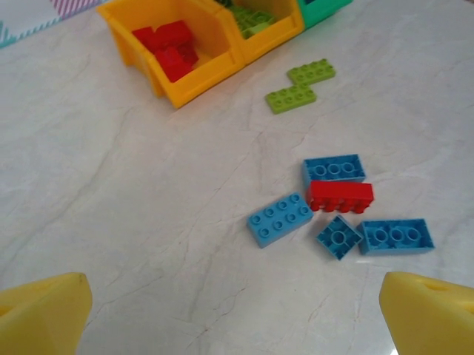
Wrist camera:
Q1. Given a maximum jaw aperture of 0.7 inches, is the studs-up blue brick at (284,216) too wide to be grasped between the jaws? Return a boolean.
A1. true

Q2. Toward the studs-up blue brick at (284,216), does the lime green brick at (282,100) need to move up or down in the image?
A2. down

